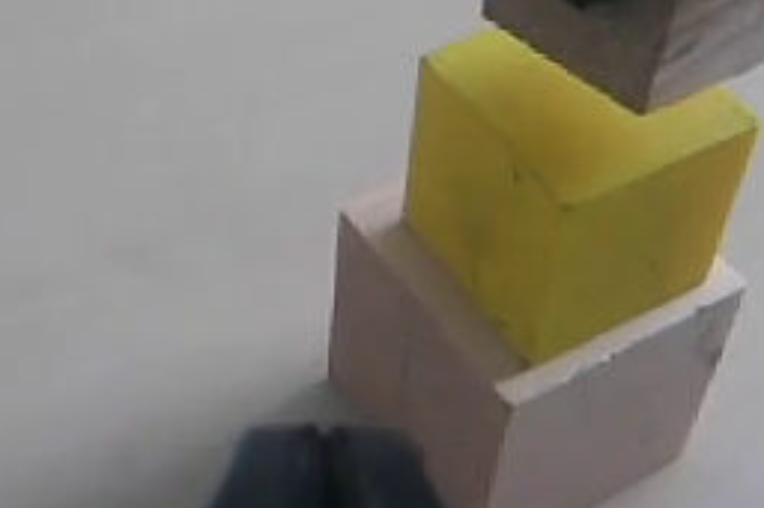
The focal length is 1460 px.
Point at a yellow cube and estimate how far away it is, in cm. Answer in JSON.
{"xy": [571, 210], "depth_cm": 32.9}
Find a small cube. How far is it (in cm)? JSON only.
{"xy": [523, 443], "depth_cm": 38.0}
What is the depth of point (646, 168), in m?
0.34
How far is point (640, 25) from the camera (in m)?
0.30
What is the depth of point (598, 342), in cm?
37.7
